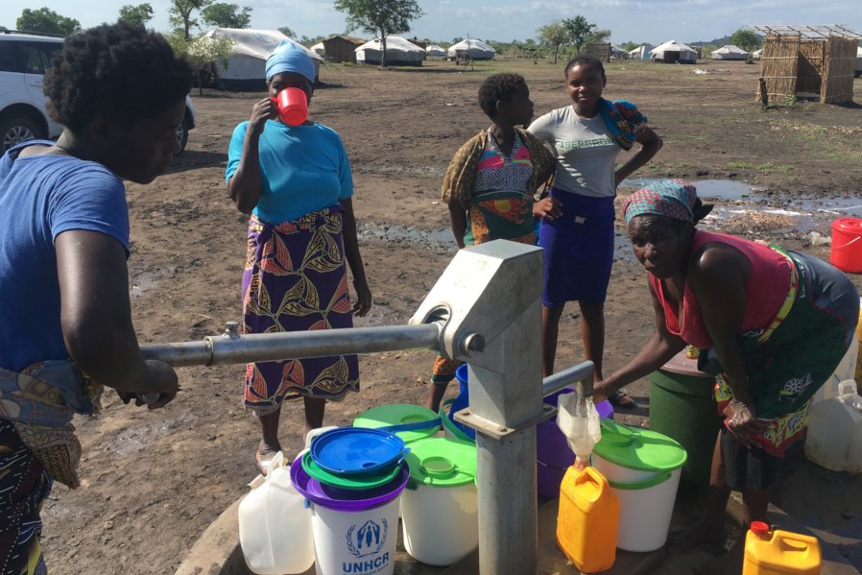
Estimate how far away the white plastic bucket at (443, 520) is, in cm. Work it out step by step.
Edges: (439, 486), (439, 566)
Physical span ≈ 26.0 cm
Span in the image = 566 - 486 = 80 px
Focal length ≈ 750 px
Distance = focal length × physical span / span in the image = 750 × 26.0 / 80 = 243.8 cm
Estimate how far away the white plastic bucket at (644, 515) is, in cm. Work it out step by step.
Edges: (643, 478), (643, 552)
Physical span ≈ 24.8 cm
Span in the image = 552 - 478 = 74 px
Distance = focal length × physical span / span in the image = 750 × 24.8 / 74 = 251.4 cm
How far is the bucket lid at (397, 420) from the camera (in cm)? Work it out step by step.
Edges: (364, 411), (436, 435)
Physical span ≈ 29.0 cm
Span in the image = √((436 - 364)² + (435 - 411)²) = 76 px
Distance = focal length × physical span / span in the image = 750 × 29.0 / 76 = 286.2 cm
